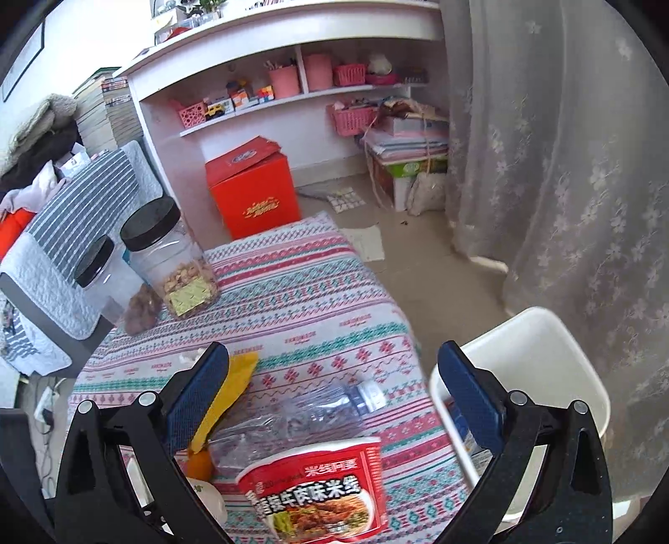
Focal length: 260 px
Please tell me the depth of the point at (269, 428) as seen from the camera.
A. 199 mm
B. 120 mm
C. 550 mm
D. 331 mm
-> A
Is the point at (498, 154) more than 200 mm from where the picture was taken?
A. Yes
B. No
-> A
closer to camera: the point at (254, 360) or the point at (295, 148)?
A. the point at (254, 360)
B. the point at (295, 148)
-> A
The point at (537, 353) from the point at (325, 276), distance?
A. 190 mm
B. 358 mm
-> B
